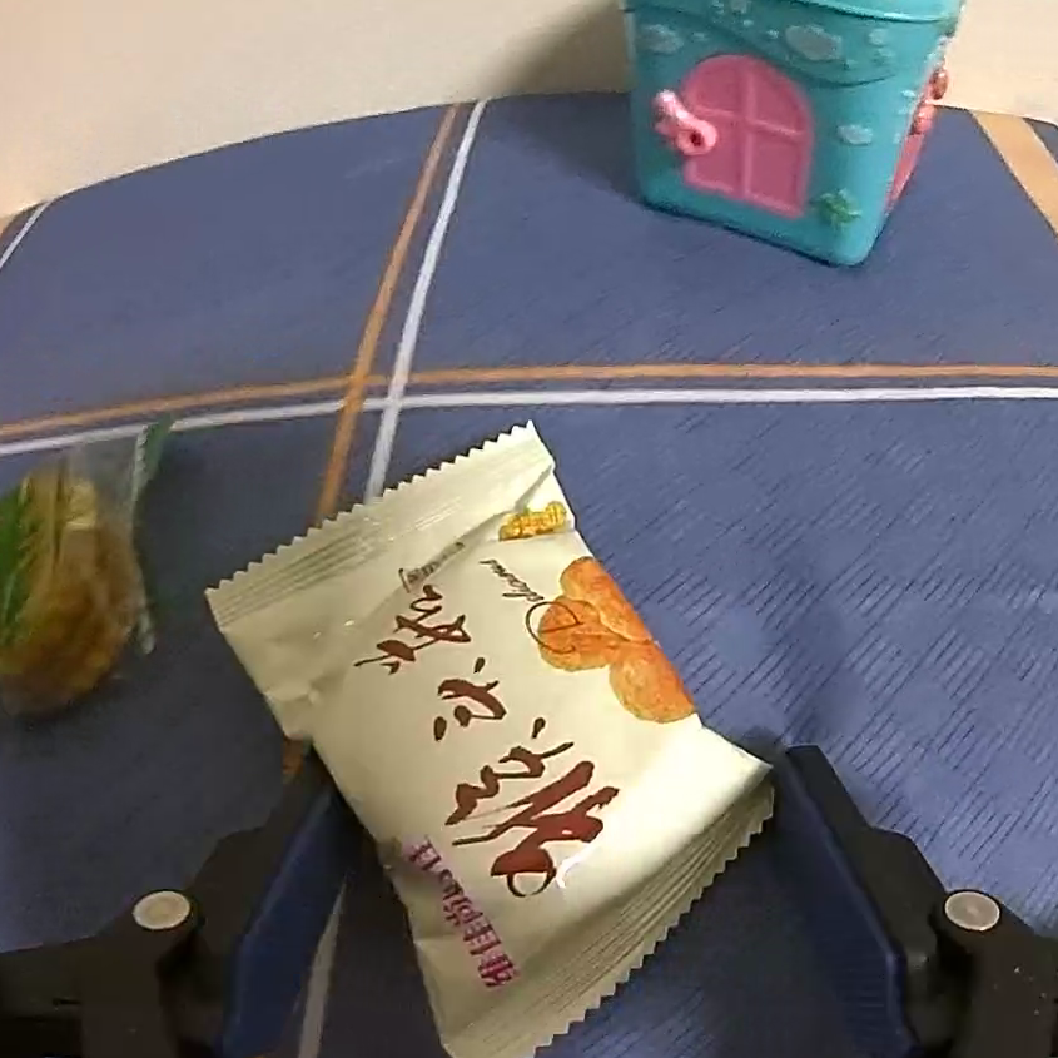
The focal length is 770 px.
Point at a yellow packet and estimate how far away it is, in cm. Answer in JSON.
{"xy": [532, 770], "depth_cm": 10.0}
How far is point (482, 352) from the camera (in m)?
0.174
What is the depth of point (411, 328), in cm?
18.2
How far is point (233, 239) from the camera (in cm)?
21.6
